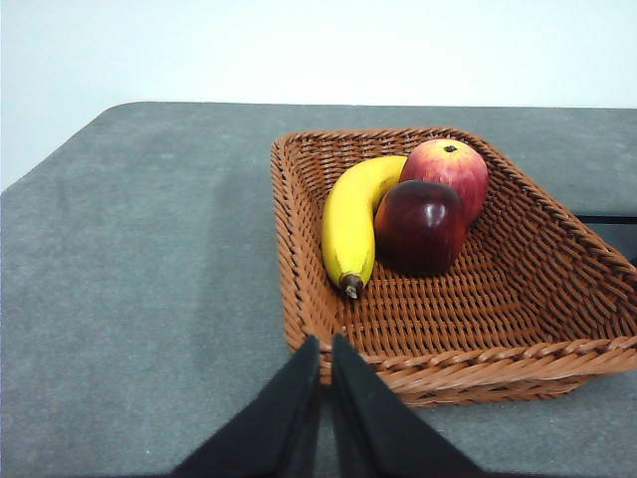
**Of the surface at (262, 264) and the surface at (387, 116), which lies nearer to the camera?**
The surface at (262, 264) sits closer.

**For the log: distance between the surface at (408, 225) and the surface at (262, 264)? Measure in cm. Round it.**
Roughly 12 centimetres in a straight line.

**What's the z-distance of the surface at (188, 85) from the camera? Measure in cm. Round it.**
Looks like 69 centimetres.

**The surface at (408, 225) is how far from the camera? Measure in cm. Round it.**
About 30 centimetres from the camera.

**How far is the surface at (387, 116) from the surface at (138, 72)? Measure in cm. Round it.**
38 centimetres

**Calculate the distance from the surface at (579, 63) to the surface at (188, 85). Measure in cm. Round it.**
Roughly 60 centimetres in a straight line.

**Say whether the surface at (255, 202) is located less than 100 centimetres from the camera that shot this.**
yes

**What depth does the camera see the surface at (579, 63) at? Measure in cm. Round it.**
70 centimetres.

